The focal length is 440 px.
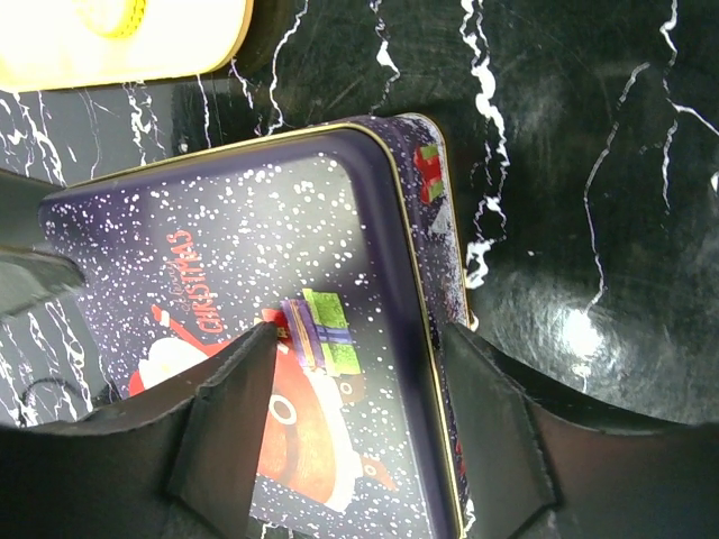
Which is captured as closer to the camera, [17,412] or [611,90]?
[611,90]

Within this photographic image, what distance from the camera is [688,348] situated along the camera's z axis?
15.7 centimetres

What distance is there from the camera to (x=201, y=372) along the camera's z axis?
0.098 metres

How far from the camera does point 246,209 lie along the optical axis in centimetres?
13.4

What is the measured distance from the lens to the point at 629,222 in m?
0.152

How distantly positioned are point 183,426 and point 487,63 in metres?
0.150

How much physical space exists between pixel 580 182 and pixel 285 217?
10.4cm

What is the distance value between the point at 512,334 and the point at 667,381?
2.28 inches

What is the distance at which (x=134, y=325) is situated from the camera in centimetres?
18.7

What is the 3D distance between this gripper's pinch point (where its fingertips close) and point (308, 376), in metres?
0.023

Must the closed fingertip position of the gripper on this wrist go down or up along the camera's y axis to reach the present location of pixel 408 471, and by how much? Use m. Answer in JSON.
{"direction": "down", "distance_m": 0.046}

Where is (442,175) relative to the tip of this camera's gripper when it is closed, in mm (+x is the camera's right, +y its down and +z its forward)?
(30, -55, 8)

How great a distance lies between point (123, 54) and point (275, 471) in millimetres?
221

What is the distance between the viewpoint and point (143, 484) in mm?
61

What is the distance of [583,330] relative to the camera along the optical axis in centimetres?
17.1

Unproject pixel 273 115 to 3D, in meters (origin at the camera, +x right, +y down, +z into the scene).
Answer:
(-0.042, -0.074, 0.203)

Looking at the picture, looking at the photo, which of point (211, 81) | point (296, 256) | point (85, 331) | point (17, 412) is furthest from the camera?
point (17, 412)

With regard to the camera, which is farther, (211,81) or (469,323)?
(211,81)

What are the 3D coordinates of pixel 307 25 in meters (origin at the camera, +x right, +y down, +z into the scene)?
(-0.024, -0.104, 0.182)

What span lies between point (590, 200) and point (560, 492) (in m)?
0.122

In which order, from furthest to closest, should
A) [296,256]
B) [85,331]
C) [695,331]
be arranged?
[85,331] > [695,331] > [296,256]

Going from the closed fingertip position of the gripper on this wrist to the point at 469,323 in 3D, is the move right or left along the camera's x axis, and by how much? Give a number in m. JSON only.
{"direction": "right", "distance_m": 0.045}

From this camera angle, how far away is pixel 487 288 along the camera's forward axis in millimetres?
184

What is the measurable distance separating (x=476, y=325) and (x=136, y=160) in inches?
8.35

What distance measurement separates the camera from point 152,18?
212mm

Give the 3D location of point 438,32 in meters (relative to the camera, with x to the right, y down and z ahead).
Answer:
(0.027, -0.089, 0.160)

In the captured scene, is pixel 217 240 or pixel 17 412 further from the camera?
pixel 17 412
